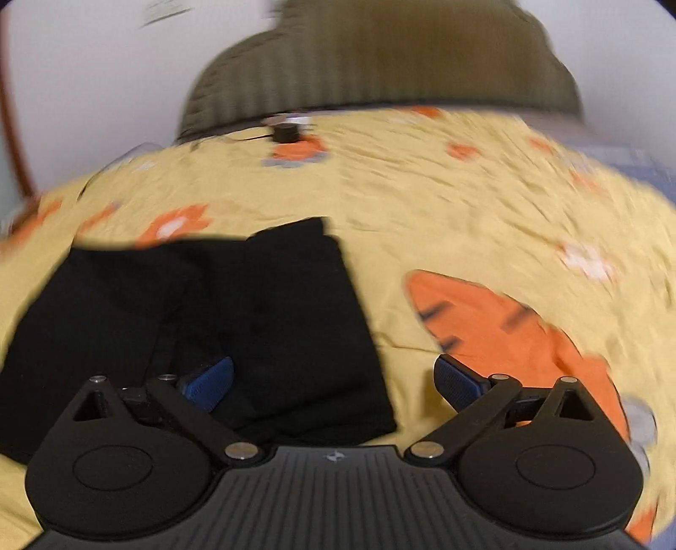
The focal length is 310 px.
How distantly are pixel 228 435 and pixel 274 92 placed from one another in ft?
3.817

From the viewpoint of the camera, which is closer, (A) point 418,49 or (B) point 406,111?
(B) point 406,111

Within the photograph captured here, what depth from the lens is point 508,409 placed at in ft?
0.251

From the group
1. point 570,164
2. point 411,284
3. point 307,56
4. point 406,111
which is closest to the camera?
point 411,284

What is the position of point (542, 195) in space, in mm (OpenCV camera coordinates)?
(260, -114, 328)

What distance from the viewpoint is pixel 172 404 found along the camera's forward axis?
0.238ft

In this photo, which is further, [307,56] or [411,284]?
[307,56]

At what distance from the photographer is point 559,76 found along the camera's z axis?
3.923 ft

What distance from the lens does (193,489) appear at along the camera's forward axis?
1.67 inches

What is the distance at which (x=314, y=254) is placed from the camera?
7.73 inches

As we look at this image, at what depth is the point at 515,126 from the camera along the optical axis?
0.676 m

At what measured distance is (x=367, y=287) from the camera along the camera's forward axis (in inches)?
8.81

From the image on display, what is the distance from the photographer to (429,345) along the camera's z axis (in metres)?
0.177

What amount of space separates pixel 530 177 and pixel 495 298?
0.979ft

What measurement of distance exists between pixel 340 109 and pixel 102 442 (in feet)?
4.052

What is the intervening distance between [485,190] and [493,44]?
134.3 cm

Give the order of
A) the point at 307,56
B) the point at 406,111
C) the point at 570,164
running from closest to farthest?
the point at 570,164, the point at 406,111, the point at 307,56

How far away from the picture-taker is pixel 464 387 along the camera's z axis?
4.16 inches

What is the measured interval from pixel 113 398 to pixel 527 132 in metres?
0.914

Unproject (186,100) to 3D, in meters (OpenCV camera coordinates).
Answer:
(-0.545, -0.670, 0.908)

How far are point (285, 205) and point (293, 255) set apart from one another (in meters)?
0.151

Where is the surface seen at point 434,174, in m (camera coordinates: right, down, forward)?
(0.125, -0.142, 0.376)

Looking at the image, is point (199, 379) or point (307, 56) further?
point (307, 56)
